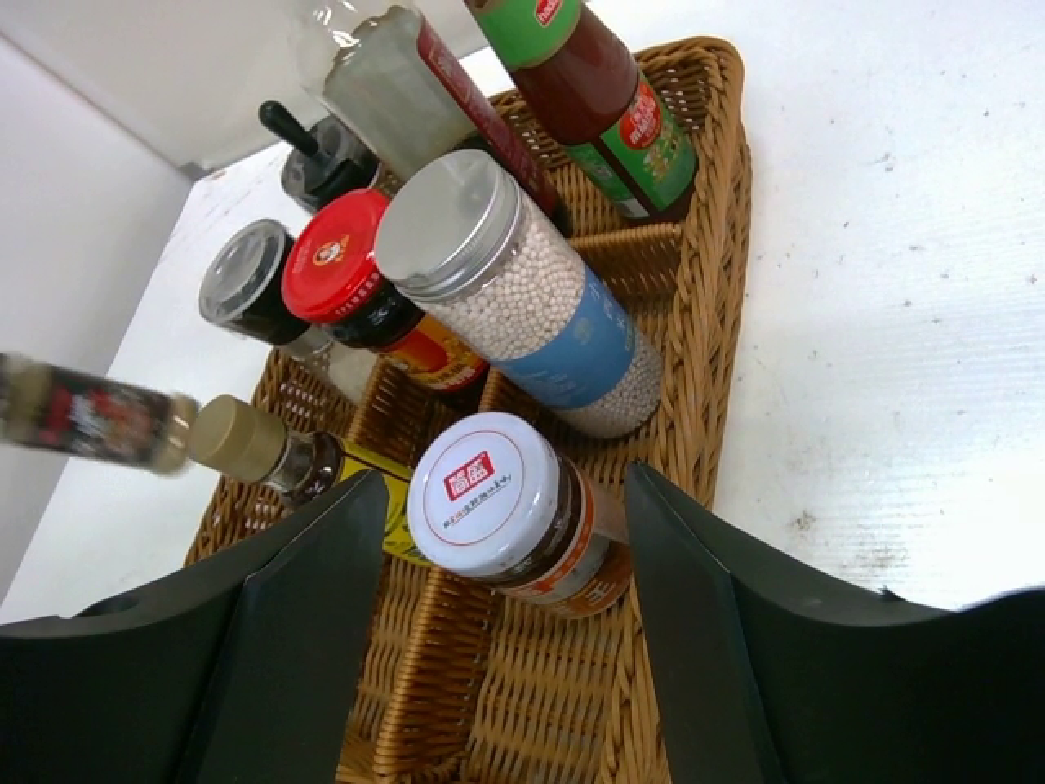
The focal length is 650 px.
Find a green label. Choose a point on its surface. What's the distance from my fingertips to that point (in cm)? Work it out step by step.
Where the fingertips would meet: at (503, 480), depth: about 14.9 cm
Green label: at (650, 147), depth: about 31.4 cm
Forward = object depth - fingertip depth = 31.4 - 14.9 = 16.5 cm
Right of the fingertips: about 6.7 cm
Down from the fingertips: about -14.2 cm
Total distance = sqrt(forward^2 + right^2 + down^2) = sqrt(16.5^2 + 6.7^2 + (-14.2)^2) = 22.8 cm
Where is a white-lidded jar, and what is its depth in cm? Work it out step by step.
Pixel: (502, 513)
Edges: (496, 588), (553, 451)
Apparent size = sqrt((553 - 496)^2 + (588 - 451)^2) = 148 px
True size: about 5.5 cm
Distance = focal length * true size / apparent size = 650 * 5.5 / 148 = 24.2 cm
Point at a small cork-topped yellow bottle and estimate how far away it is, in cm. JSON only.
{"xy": [237, 440], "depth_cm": 23.7}
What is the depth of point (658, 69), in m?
0.351
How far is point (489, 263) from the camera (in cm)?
21.7
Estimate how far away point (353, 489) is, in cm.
12.7
